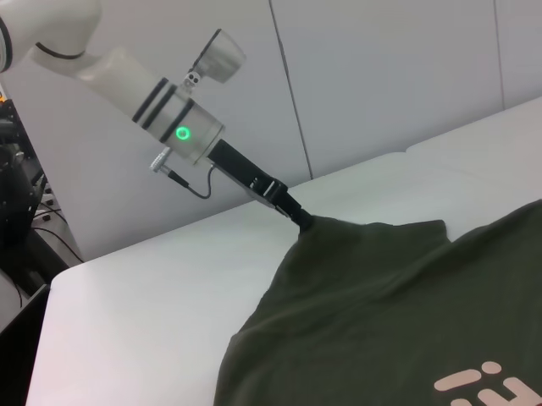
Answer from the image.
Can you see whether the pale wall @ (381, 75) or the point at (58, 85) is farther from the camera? The pale wall @ (381, 75) sits farther back.
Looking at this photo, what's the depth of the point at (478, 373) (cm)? Its depth is about 38.5 cm.
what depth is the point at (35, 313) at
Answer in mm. Estimated at 708 mm.
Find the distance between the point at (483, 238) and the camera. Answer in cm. Close to 52.4 cm.
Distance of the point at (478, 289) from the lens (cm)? Estimated at 47.4 cm.
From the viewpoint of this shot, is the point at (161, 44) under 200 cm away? Yes.
